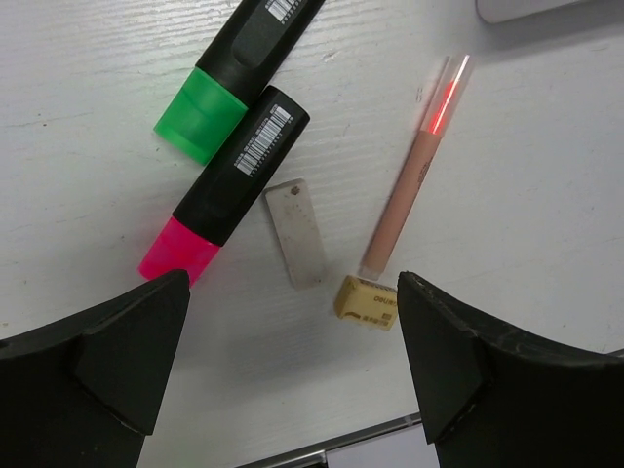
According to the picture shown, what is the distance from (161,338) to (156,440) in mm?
137

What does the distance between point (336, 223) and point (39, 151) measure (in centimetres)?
13.9

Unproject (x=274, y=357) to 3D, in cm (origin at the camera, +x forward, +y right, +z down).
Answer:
(21.9, -1.7, 6.9)

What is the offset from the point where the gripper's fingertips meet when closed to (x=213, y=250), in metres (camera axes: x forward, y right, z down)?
(0.027, -0.037, -0.011)

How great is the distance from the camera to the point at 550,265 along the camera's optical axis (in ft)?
0.782

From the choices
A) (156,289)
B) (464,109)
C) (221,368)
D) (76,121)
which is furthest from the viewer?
(221,368)

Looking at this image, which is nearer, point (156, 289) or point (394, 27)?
point (156, 289)

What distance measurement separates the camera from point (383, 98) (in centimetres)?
18.4

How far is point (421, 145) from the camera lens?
7.40 inches

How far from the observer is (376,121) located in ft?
0.613

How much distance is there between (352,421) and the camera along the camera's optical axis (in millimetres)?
248

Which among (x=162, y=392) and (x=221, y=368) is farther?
(x=221, y=368)

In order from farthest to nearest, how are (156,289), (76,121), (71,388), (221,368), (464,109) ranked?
(221,368), (464,109), (76,121), (156,289), (71,388)

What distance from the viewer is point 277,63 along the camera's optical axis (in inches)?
6.31

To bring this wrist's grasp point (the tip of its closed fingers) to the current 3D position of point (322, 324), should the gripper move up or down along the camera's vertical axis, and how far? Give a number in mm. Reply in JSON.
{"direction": "down", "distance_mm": 33}

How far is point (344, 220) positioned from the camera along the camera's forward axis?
200 millimetres

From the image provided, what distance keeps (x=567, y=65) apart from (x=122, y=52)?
217 mm

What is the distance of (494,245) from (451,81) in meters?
0.099

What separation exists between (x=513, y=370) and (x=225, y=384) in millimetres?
185

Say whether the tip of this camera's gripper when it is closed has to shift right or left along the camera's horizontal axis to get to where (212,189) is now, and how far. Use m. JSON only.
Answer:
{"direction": "left", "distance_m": 0.035}

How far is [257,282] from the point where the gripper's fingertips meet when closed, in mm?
56

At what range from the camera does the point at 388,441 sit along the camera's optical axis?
0.837 feet

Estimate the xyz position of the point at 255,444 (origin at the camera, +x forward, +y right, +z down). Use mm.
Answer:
(238, -31, 129)

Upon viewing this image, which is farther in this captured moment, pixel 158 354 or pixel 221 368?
pixel 221 368

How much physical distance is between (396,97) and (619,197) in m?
0.162

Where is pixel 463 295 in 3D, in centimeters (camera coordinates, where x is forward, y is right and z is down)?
(23.2, 9.7, 3.5)

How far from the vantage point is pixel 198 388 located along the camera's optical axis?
0.216 m
